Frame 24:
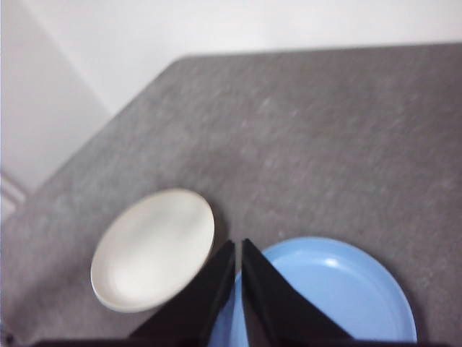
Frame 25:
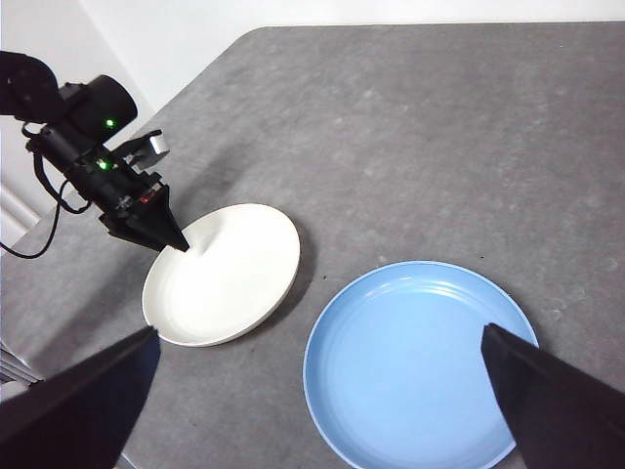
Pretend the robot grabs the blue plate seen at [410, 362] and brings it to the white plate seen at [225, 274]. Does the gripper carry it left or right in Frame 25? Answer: left
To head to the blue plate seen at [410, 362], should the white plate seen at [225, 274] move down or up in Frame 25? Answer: down
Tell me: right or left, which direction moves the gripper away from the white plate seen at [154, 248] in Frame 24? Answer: right
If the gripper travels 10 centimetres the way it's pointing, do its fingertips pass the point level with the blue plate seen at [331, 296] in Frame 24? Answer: no
